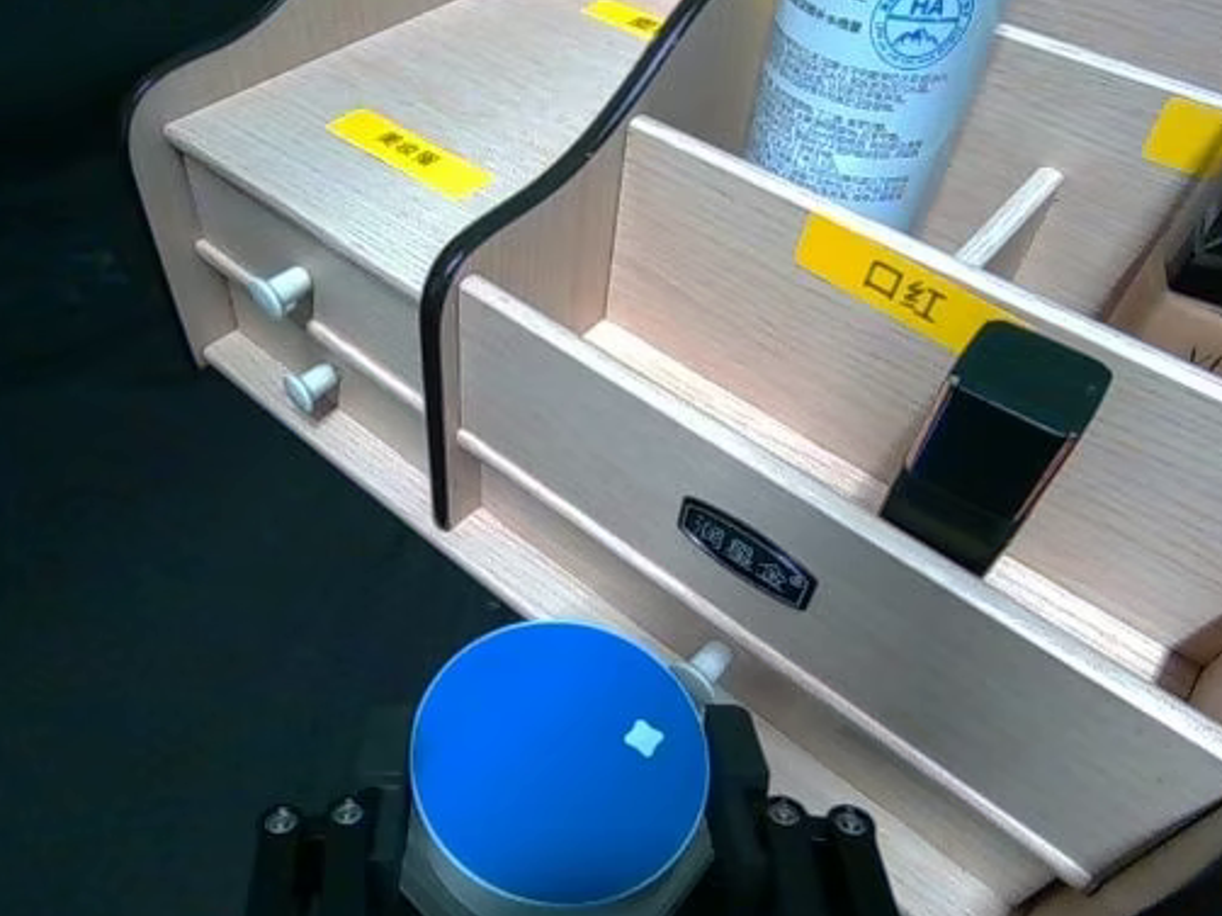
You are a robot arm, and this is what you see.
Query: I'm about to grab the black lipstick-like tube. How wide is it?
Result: The physical width of the black lipstick-like tube comes out to 0.7 inches.
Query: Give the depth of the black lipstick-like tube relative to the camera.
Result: The camera sees the black lipstick-like tube at a depth of 5.5 inches.
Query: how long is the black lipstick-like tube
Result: The length of the black lipstick-like tube is about 1.5 inches.
